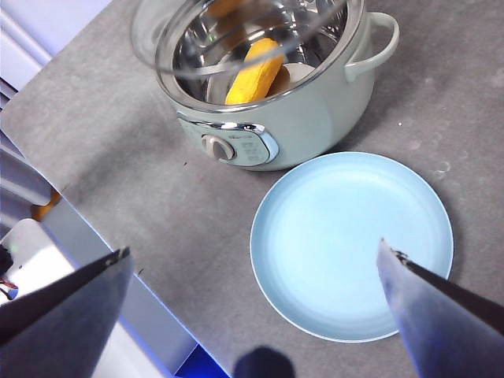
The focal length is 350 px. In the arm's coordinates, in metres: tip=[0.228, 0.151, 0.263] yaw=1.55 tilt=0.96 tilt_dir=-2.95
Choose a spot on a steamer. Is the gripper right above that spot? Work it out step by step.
Steamer: pixel (315, 110)
Spot straight below the gripper: (328, 349)
Error right in the image ≈ 0.018 m (measured parallel to the ground, though from here the point appears left of the landing spot)
Error up in the image ≈ 0.204 m
Image right, in the arm's axes = (cos(yaw), sin(yaw)) = (cos(1.55), sin(1.55)) = (0.021, 1.000)
Image up, in the arm's axes = (-sin(yaw), cos(yaw)) = (-1.000, 0.021)
Move = error right · image right + error up · image up = 0.018 · (0.021, 1.000) + 0.204 · (-1.000, 0.021) = (-0.204, 0.022) m
Goal = tip + move = (0.228, 0.151) + (-0.204, 0.022) = (0.024, 0.173) m
Length of the move = √((-0.204)² + 0.022²) = 0.205 m
Lined up (within 0.02 m)? 0.205 ≥ 0.02, so no
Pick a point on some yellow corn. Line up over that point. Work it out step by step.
Yellow corn: pixel (253, 72)
Spot straight below the gripper: (328, 349)
Error right in the image ≈ -0.050 m
Error up in the image ≈ 0.291 m
Image right, in the arm's axes = (cos(yaw), sin(yaw)) = (cos(1.55), sin(1.55)) = (0.021, 1.000)
Image up, in the arm's axes = (-sin(yaw), cos(yaw)) = (-1.000, 0.021)
Move = error right · image right + error up · image up = -0.050 · (0.021, 1.000) + 0.291 · (-1.000, 0.021) = (-0.292, -0.044) m
Goal = tip + move = (0.228, 0.151) + (-0.292, -0.044) = (-0.064, 0.107) m
Length of the move = √((-0.292)² + (-0.044)²) = 0.295 m
Already lined up (within 0.02 m)? 0.295 ≥ 0.02, so no
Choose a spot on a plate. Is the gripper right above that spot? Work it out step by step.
Plate: pixel (350, 245)
Spot straight below the gripper: (328, 349)
Error right in the image ≈ 0.034 m
Error up in the image ≈ 0.098 m
Image right, in the arm's axes = (cos(yaw), sin(yaw)) = (cos(1.55), sin(1.55)) = (0.021, 1.000)
Image up, in the arm's axes = (-sin(yaw), cos(yaw)) = (-1.000, 0.021)
Move = error right · image right + error up · image up = 0.034 · (0.021, 1.000) + 0.098 · (-1.000, 0.021) = (-0.097, 0.036) m
Goal = tip + move = (0.228, 0.151) + (-0.097, 0.036) = (0.131, 0.187) m
Length of the move = √((-0.097)² + 0.036²) = 0.103 m
Lined up (within 0.02 m)? 0.103 ≥ 0.02, so no
